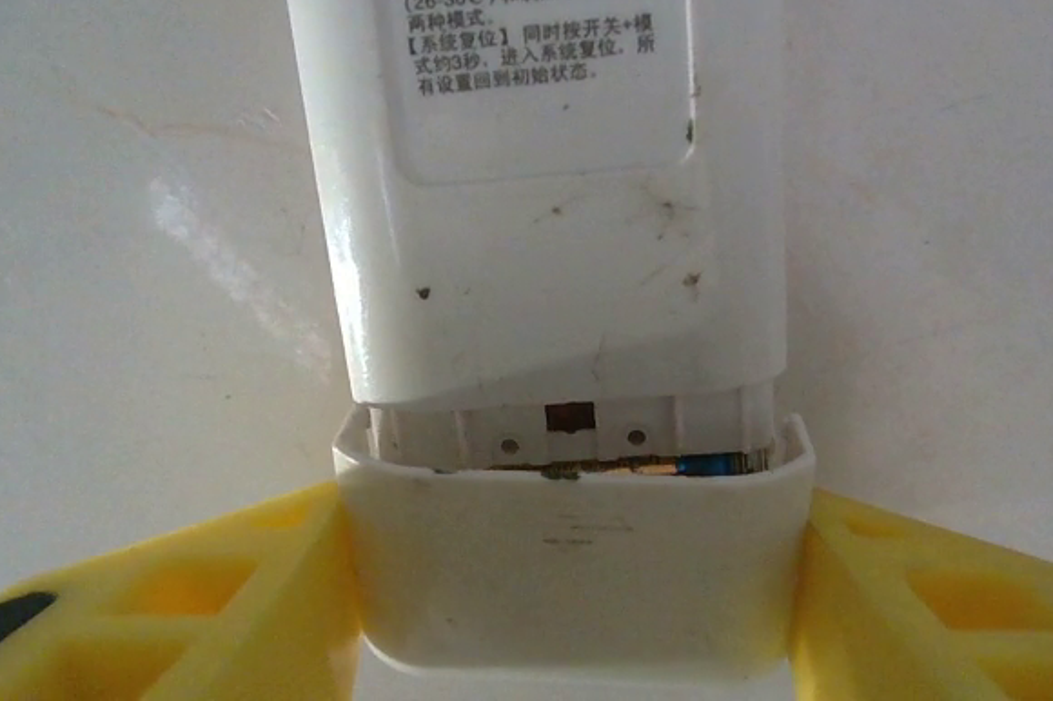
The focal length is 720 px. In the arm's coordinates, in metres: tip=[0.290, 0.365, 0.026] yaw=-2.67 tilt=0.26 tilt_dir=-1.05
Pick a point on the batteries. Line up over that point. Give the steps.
Batteries: pixel (716, 464)
Spot straight below the gripper: (576, 520)
Error right in the image ≈ 0.016 m
Error up in the image ≈ 0.012 m
Image right, in the arm's axes = (cos(yaw), sin(yaw)) = (cos(-2.67), sin(-2.67)) = (-0.891, -0.454)
Image up, in the arm's axes = (-sin(yaw), cos(yaw)) = (0.454, -0.891)
Move = error right * image right + error up * image up = 0.016 * (-0.891, -0.454) + 0.012 * (0.454, -0.891) = (-0.009, -0.018) m
Goal = tip + move = (0.290, 0.365) + (-0.009, -0.018) = (0.281, 0.347) m
Length of the move = sqrt((-0.009)^2 + (-0.018)^2) = 0.02012 m
Already lined up (within 0.02 m)? 0.02012 >= 0.02, so no
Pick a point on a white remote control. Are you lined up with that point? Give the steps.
White remote control: pixel (534, 102)
Spot straight below the gripper: (576, 520)
Error right in the image ≈ -0.004 m
Error up in the image ≈ 0.053 m
Image right, in the arm's axes = (cos(yaw), sin(yaw)) = (cos(-2.67), sin(-2.67)) = (-0.891, -0.454)
Image up, in the arm's axes = (-sin(yaw), cos(yaw)) = (0.454, -0.891)
Move = error right * image right + error up * image up = -0.004 * (-0.891, -0.454) + 0.053 * (0.454, -0.891) = (0.028, -0.045) m
Goal = tip + move = (0.290, 0.365) + (0.028, -0.045) = (0.318, 0.320) m
Length of the move = sqrt(0.028^2 + (-0.045)^2) = 0.053 m
Lined up (within 0.02 m)? 0.053 >= 0.02, so no
